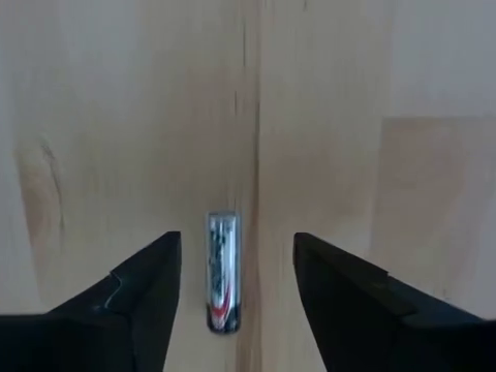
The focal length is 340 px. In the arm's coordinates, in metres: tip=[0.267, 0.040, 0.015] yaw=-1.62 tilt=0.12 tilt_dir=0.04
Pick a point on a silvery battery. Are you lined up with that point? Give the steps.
Silvery battery: pixel (222, 271)
Going straight down, the gripper lands at: (232, 226)
Offset right in the image ≈ -0.004 m
Offset up in the image ≈ -0.016 m
Image right, in the arm's axes = (cos(yaw), sin(yaw)) = (cos(-1.62), sin(-1.62)) = (-0.049, -0.999)
Image up, in the arm's axes = (-sin(yaw), cos(yaw)) = (0.999, -0.049)
Move = offset right × image right + offset up × image up = -0.004 × (-0.049, -0.999) + (-0.016) × (0.999, -0.049) = (-0.016, 0.005) m
Goal = tip + move = (0.267, 0.040) + (-0.016, 0.005) = (0.251, 0.045) m
Distance to move = √((-0.016)² + 0.005²) = 0.017 m
Lined up (within 0.02 m)? 0.017 < 0.02, so yes
